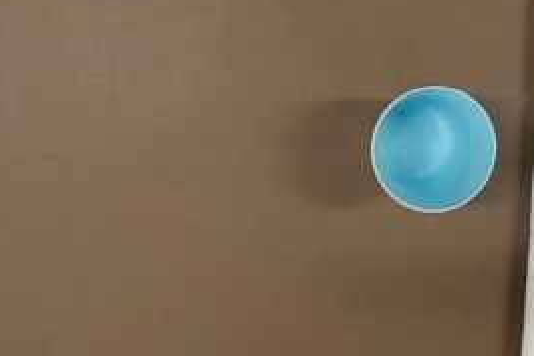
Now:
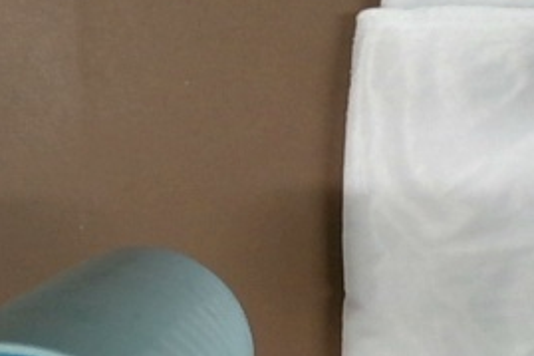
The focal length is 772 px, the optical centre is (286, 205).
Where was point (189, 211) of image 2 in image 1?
[445, 49]
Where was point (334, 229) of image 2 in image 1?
[530, 60]
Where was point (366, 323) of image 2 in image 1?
out of view
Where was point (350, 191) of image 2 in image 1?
out of view
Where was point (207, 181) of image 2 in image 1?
[456, 31]
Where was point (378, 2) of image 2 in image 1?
out of view
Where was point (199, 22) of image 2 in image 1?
out of view
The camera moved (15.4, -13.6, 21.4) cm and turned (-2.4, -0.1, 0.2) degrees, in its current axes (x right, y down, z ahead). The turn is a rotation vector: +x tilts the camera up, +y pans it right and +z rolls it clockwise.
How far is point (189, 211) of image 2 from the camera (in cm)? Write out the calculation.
In image 1: (445, 49)
Lens distortion: small
With the camera's turn undone = (445, 49) rotated by (2.4, 0.1, -0.2) degrees = (447, 14)
Parallax in x = 447 - 189 = 258 px
Pixels from centre = 447 - 286 = 161 px
Depth = (focal length × move right - pixels from centre × move ahead) / parallax = (772 × 15.4 - 161 × 21.4) / 258 = (11888.8 - 3445.4) / 258 = 8443.4 / 258 = 32.7 cm
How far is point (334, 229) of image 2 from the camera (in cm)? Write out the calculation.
In image 1: (530, 60)
Lens distortion: small
With the camera's turn undone = (530, 60) rotated by (2.4, 0.1, -0.2) degrees = (533, 25)
Parallax in y = 25 - 229 = -204 px
Pixels from centre = 25 - 205 = -180 px
Depth = (focal length × move down - pixels from centre × move ahead) / parallax = (772 × (-13.6) - (-180) × 21.4) / (-204) = (-10499.2 - (-3852)) / (-204) = -6647.2 / (-204) = 32.6 cm
